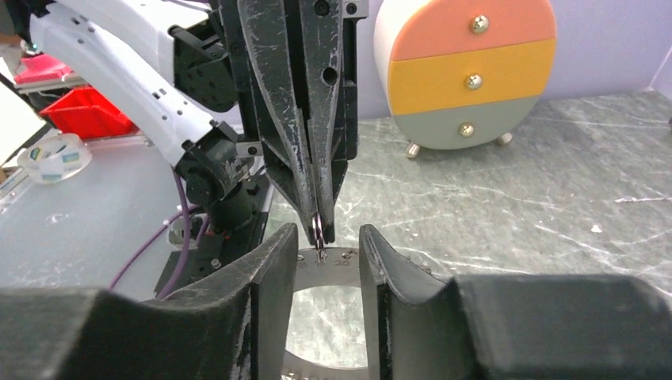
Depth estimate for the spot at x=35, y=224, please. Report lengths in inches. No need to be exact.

I'd say 23 inches.

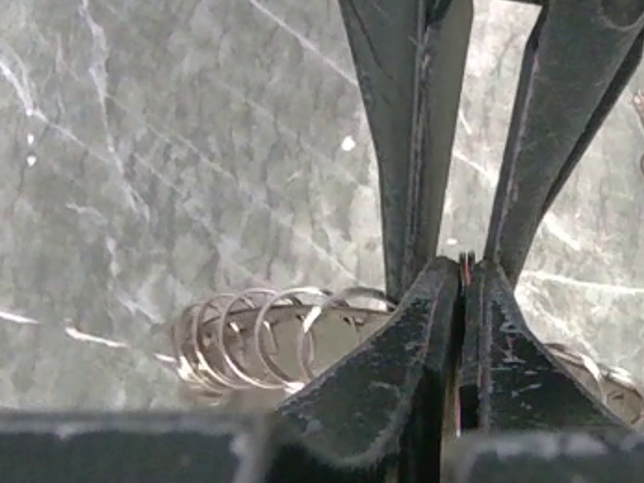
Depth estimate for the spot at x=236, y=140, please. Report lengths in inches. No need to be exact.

I'd say 16 inches.

